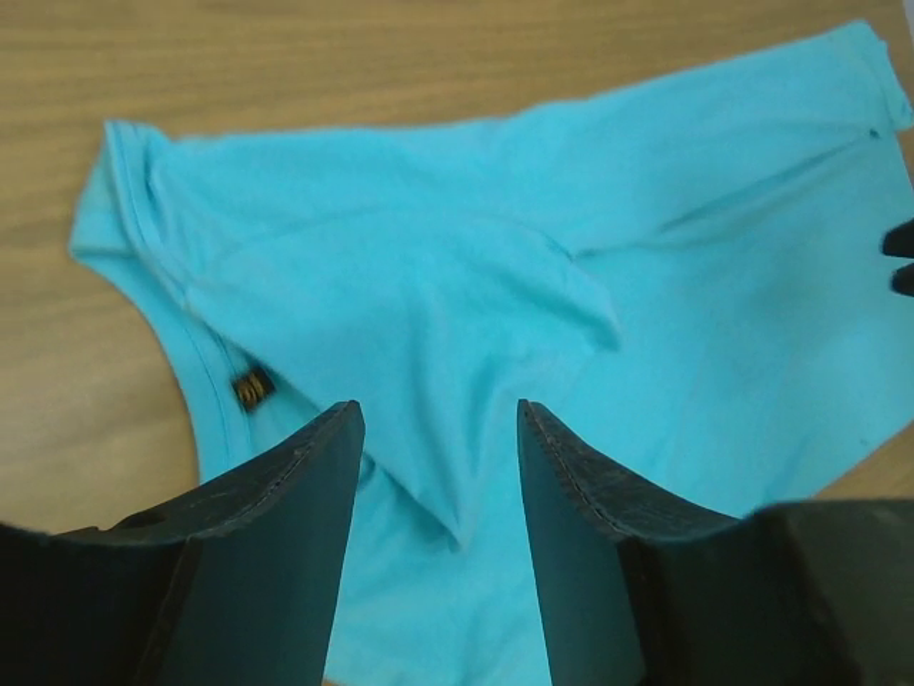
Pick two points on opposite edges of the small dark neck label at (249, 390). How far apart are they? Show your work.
True size ≈ 1.6 cm
Endpoints: (237, 398), (270, 378)
Size in pixels = √((270 - 237)² + (398 - 378)²) = 39 px
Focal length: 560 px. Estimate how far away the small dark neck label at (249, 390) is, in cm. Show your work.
Distance = focal length · true size / size in pixels = 560 · 1.6 / 39 = 23.0 cm
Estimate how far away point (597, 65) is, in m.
0.360
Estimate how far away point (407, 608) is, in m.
0.269
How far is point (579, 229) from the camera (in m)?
0.330
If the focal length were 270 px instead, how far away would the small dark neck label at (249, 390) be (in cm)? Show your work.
Distance = focal length · true size / size in pixels = 270 · 1.6 / 39 = 11.1 cm
